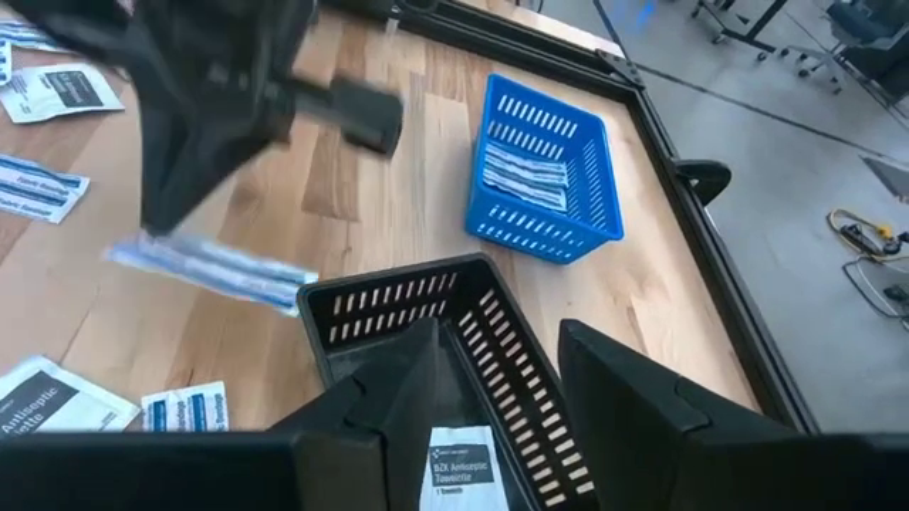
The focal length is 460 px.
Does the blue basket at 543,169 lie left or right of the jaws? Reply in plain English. Relative to the gripper, the blue basket at 543,169 is on the right.
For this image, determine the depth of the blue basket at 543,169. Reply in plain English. The camera's distance to the blue basket at 543,169 comes out to 42.4 centimeters.
